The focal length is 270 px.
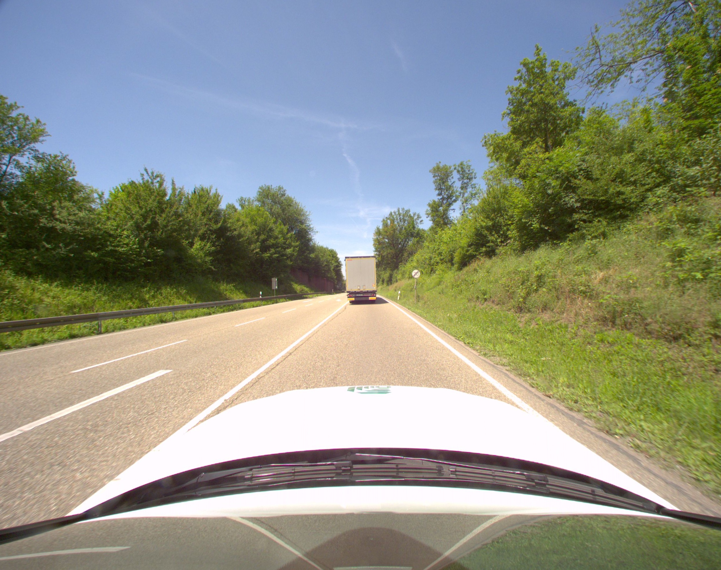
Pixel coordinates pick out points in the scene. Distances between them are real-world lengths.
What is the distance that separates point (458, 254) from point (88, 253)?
2132 centimetres

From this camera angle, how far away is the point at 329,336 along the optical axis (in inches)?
329

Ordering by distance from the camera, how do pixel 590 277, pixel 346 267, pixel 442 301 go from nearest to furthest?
pixel 590 277 → pixel 442 301 → pixel 346 267

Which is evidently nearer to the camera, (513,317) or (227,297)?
(513,317)

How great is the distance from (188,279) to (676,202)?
26.2 meters

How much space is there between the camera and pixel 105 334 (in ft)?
36.5

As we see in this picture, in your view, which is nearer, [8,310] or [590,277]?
[590,277]

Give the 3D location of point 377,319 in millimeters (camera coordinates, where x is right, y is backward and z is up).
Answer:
(554, -12334, -1616)

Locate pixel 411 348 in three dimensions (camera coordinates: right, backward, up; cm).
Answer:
(113, -662, -157)

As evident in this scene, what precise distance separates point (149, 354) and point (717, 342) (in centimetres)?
1111

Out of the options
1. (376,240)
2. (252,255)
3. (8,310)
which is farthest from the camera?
(376,240)

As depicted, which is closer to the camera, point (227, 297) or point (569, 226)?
point (569, 226)

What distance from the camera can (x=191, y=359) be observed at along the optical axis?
6.01 meters

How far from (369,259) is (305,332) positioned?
44.0ft

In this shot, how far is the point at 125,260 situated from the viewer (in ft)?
51.1

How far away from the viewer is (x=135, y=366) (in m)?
5.70

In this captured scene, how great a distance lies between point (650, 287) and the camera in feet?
17.6

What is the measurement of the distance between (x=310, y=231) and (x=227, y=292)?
139 ft

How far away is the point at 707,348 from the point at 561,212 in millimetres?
7182

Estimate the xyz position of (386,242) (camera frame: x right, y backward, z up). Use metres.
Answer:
(5.22, -66.26, 9.96)

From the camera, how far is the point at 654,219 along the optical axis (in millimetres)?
7009

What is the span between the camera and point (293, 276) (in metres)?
54.0

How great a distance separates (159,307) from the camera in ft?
51.7
